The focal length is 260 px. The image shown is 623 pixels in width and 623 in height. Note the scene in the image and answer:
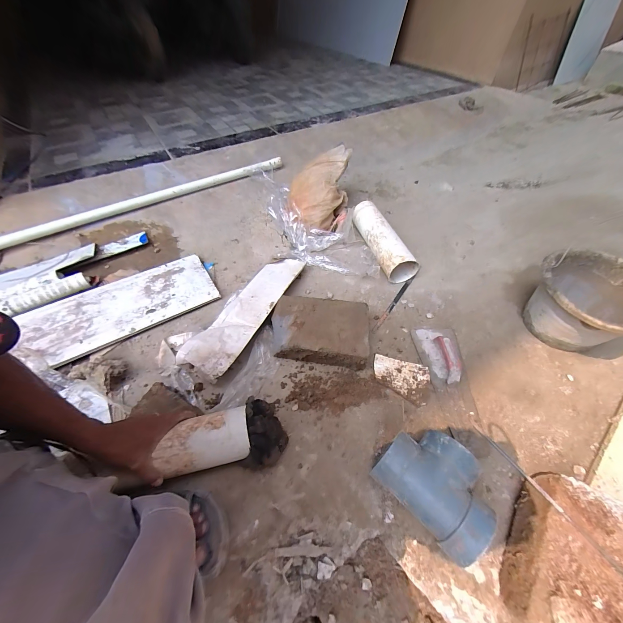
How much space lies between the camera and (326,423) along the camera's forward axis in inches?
21.24

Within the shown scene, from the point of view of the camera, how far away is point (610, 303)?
0.623 m

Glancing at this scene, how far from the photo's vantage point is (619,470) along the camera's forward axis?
0.465m

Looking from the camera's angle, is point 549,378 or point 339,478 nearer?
point 339,478

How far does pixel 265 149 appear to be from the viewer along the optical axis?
1174 mm

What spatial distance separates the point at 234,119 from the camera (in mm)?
1315

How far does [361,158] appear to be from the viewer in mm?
1256

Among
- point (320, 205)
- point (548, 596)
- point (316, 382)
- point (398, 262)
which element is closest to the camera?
point (548, 596)

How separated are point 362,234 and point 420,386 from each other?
51.7cm

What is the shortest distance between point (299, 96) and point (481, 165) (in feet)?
3.810

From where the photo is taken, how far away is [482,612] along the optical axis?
1.320 ft

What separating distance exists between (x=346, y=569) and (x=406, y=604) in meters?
0.119

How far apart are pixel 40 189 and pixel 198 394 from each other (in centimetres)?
103.1

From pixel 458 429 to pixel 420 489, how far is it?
17.4 centimetres

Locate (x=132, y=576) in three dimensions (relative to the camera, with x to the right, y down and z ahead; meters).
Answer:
(-0.101, 0.150, 0.148)

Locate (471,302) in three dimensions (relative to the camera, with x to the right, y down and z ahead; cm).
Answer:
(44.7, -2.4, 73.2)

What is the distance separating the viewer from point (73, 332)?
25.46 inches

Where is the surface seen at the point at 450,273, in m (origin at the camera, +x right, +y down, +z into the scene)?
(0.427, -0.118, 0.807)

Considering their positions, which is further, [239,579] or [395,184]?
[395,184]

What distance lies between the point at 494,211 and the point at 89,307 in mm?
1390

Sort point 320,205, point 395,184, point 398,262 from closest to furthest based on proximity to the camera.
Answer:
point 398,262 < point 320,205 < point 395,184

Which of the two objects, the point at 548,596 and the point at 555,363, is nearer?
the point at 548,596

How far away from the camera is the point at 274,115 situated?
4.556 ft
